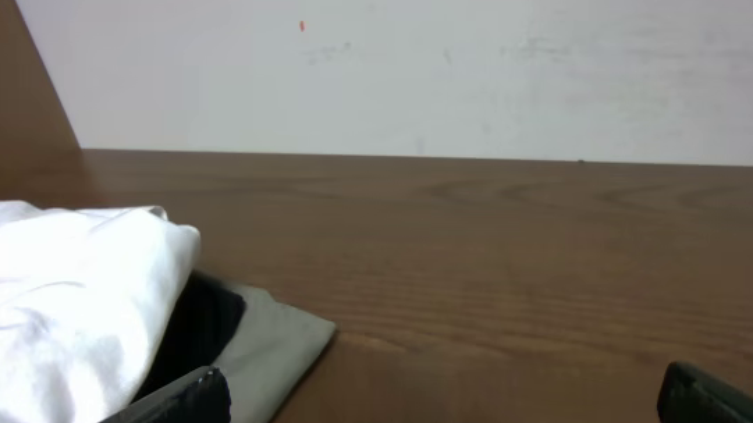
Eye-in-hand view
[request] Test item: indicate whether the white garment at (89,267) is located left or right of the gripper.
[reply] left
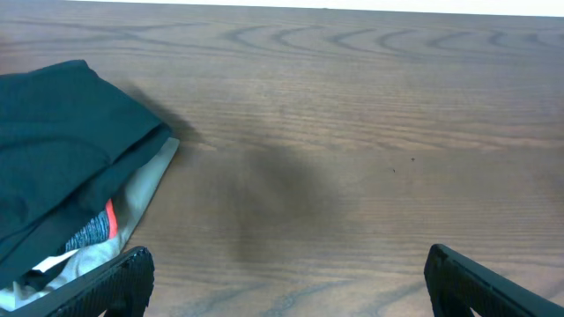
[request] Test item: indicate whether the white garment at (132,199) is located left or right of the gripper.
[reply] left
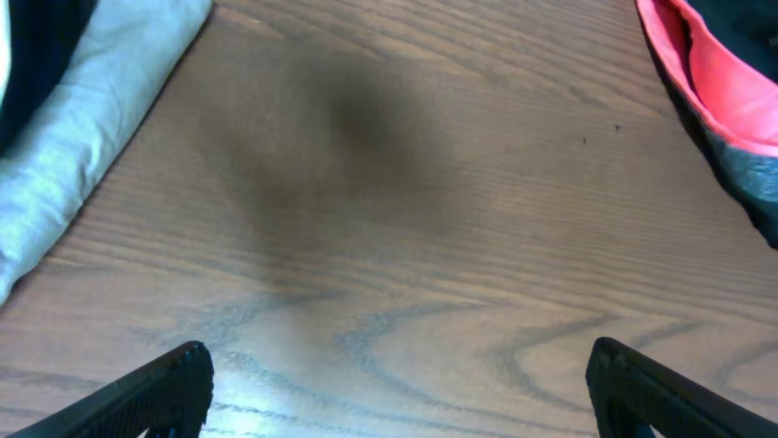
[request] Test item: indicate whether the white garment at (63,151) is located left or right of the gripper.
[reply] left
